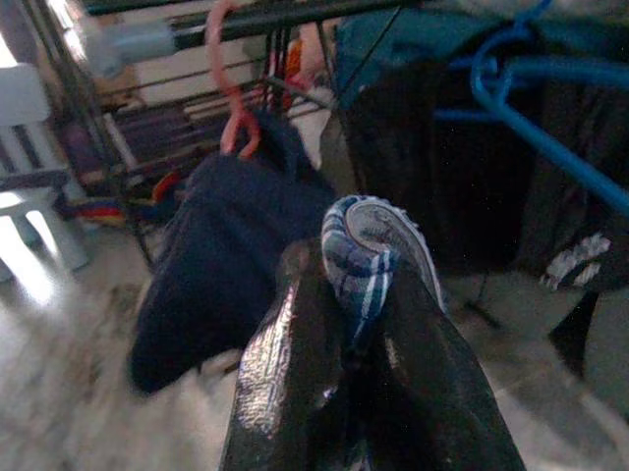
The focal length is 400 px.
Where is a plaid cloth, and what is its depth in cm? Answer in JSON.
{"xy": [359, 270], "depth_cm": 6.7}
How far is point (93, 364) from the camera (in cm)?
99.3
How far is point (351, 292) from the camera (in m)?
0.07
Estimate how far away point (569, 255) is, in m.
0.52
